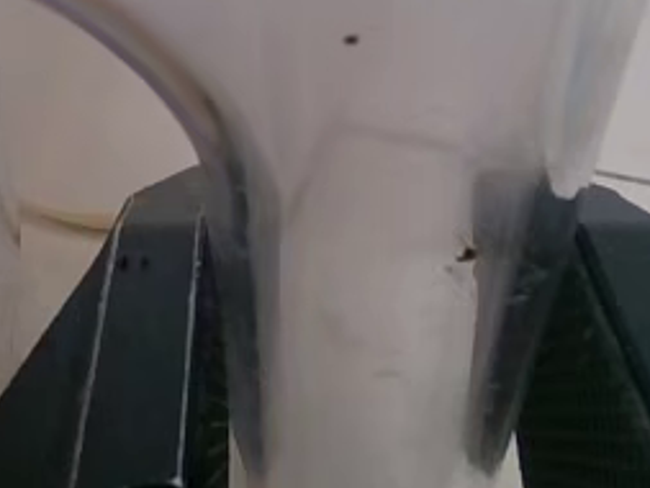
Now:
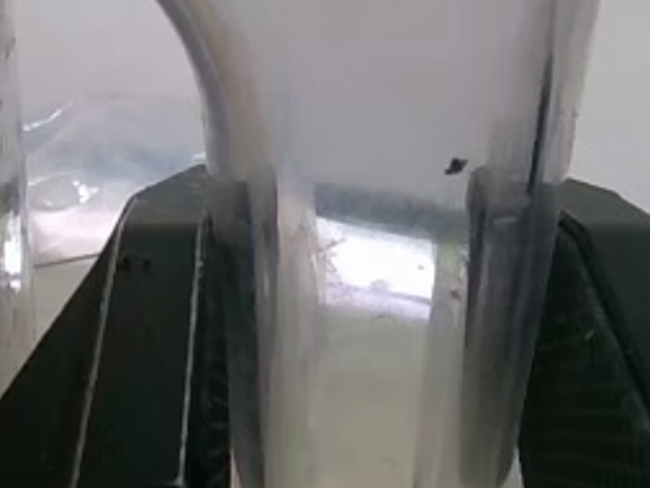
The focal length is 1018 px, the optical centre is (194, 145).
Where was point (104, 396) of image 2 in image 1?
on the gripper
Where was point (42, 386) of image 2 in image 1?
on the gripper
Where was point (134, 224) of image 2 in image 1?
on the gripper
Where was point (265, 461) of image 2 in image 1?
on the gripper
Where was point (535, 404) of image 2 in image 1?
on the gripper
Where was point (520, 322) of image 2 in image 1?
on the gripper
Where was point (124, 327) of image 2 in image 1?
on the gripper
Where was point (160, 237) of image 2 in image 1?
on the gripper
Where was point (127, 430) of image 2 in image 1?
on the gripper
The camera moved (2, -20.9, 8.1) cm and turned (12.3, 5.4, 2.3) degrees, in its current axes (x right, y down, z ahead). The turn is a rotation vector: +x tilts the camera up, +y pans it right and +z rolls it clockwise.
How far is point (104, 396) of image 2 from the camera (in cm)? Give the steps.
Same point in image 1: it moves with the camera, so can't triangulate
Depth by eye ≈ 6.5 cm
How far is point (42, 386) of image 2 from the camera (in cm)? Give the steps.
Same point in image 1: it moves with the camera, so can't triangulate
Depth by eye ≈ 6.6 cm
